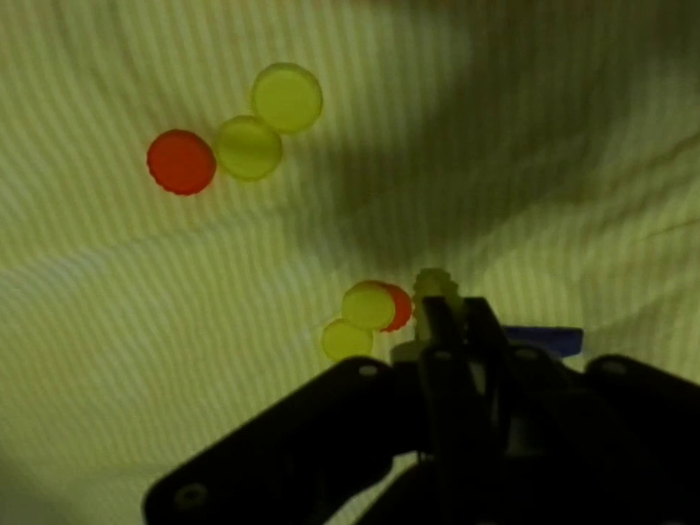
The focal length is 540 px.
Is the width of the red disc at pixel column 181, row 161 above 1.4 cm? Return a boolean.
True
